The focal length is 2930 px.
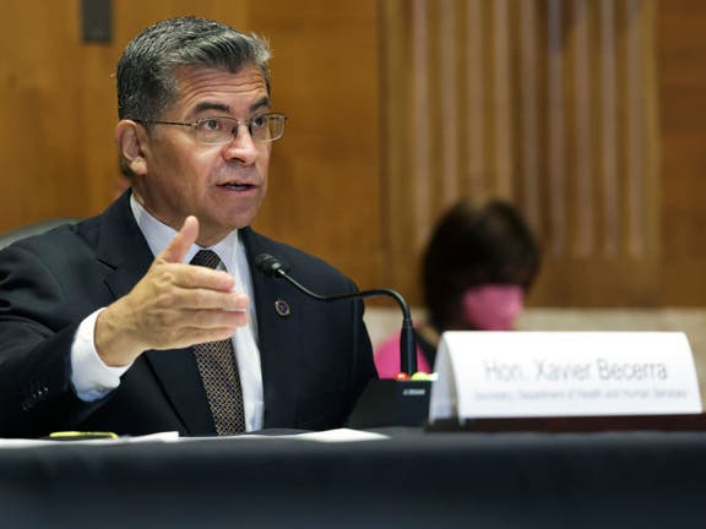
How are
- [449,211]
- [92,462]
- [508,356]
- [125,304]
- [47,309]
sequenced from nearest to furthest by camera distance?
[92,462]
[508,356]
[125,304]
[47,309]
[449,211]

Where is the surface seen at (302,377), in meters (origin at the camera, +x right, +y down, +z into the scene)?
(-0.09, 0.21, 5.38)

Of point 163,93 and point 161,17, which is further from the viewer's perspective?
point 161,17

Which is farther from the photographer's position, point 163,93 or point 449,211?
point 449,211

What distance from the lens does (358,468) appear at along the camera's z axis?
112 inches

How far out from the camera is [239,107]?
547cm

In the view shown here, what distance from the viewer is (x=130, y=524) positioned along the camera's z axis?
107 inches

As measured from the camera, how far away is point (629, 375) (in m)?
3.53

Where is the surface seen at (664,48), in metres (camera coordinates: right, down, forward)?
(1.11, -0.77, 10.46)

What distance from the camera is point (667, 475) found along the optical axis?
299 cm

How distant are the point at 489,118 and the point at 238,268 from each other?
462cm

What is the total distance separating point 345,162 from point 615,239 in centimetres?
108

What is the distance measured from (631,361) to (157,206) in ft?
7.31

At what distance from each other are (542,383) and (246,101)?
7.15 ft

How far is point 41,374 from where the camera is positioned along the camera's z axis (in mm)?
4322

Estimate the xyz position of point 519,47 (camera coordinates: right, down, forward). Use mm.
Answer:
(581, -761, 10229)

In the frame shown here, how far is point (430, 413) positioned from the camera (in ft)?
11.5

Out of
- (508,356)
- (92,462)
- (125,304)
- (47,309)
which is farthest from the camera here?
(47,309)

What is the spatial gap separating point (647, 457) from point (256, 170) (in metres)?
2.56

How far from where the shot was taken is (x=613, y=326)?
1016 cm

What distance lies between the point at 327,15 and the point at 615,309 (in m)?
1.46

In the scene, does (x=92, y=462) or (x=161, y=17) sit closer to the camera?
(x=92, y=462)

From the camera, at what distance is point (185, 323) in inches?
154
